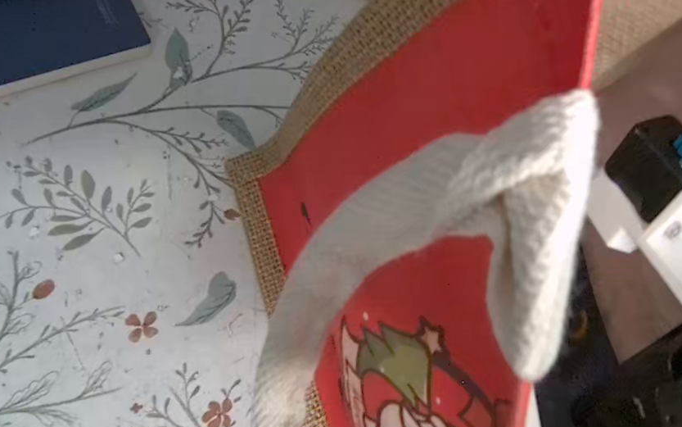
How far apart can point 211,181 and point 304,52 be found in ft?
0.27

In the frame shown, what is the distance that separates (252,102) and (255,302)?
0.310 ft

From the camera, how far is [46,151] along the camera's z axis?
0.920ft

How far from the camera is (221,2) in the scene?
30.9cm

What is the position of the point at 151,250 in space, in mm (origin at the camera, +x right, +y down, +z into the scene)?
(-79, 15, 284)

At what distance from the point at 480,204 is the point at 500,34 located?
0.107ft

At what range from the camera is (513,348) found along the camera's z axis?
82 millimetres

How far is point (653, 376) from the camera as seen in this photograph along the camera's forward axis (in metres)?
0.18

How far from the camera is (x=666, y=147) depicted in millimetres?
177

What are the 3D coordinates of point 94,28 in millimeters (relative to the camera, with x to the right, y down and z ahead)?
(-103, -78, 282)

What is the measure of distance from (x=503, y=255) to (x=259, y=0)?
0.27 m

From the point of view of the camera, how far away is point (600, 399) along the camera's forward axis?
224 mm

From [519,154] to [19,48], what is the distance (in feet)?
0.84

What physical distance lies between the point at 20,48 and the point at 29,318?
104 mm

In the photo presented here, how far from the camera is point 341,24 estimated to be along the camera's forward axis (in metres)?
0.33

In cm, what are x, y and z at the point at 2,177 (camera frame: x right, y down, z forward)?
(-13.1, -1.5, 27.5)

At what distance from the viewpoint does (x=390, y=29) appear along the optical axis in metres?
0.13

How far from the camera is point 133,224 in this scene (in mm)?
284
